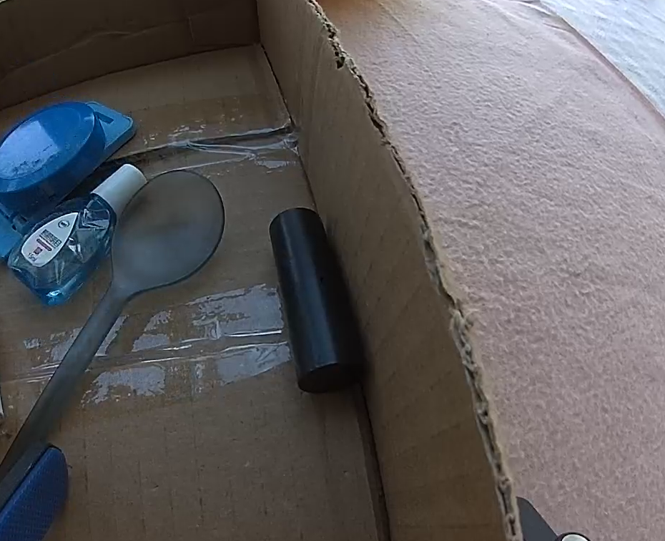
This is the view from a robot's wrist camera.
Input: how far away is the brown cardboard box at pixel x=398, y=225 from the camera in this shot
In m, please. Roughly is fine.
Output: 0.08 m
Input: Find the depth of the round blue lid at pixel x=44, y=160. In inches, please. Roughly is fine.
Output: 5 in
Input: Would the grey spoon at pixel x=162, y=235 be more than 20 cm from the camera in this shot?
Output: no
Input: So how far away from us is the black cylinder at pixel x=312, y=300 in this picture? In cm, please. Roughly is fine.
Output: 11 cm
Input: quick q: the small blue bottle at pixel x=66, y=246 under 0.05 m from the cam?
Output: no
